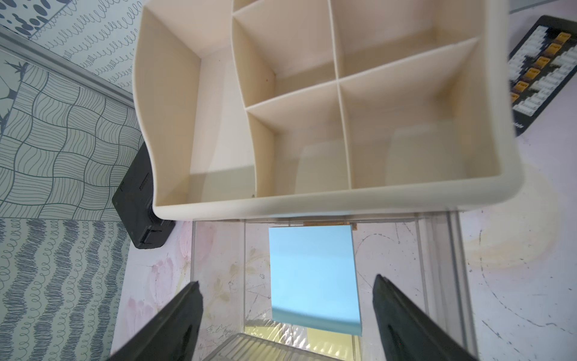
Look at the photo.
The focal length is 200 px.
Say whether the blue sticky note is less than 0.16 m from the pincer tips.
Yes
